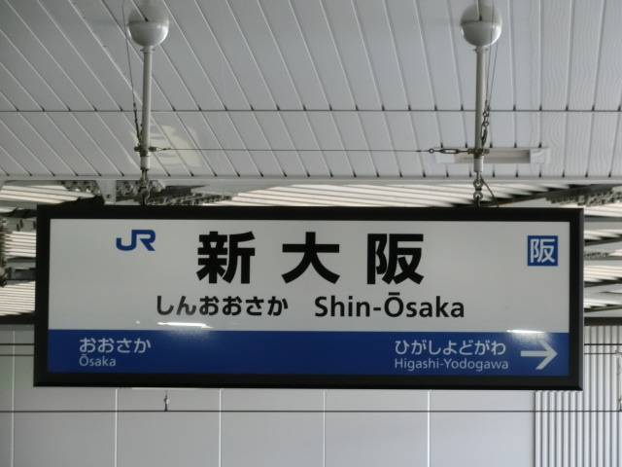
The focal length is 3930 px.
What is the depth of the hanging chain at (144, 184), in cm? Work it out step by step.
Edges: (144, 167), (143, 205)
Physical size ≈ 12.5 cm
Size in the image = √((144 - 143)² + (205 - 167)²) = 38 px
Depth = focal length × physical size / size in the image = 3930 × 12.5 / 38 = 1292.8 cm
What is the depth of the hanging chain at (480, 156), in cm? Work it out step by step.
Edges: (484, 105), (482, 199)
Physical size ≈ 31.5 cm
Size in the image = √((484 - 482)² + (199 - 105)²) = 94 px
Depth = focal length × physical size / size in the image = 3930 × 31.5 / 94 = 1317.0 cm
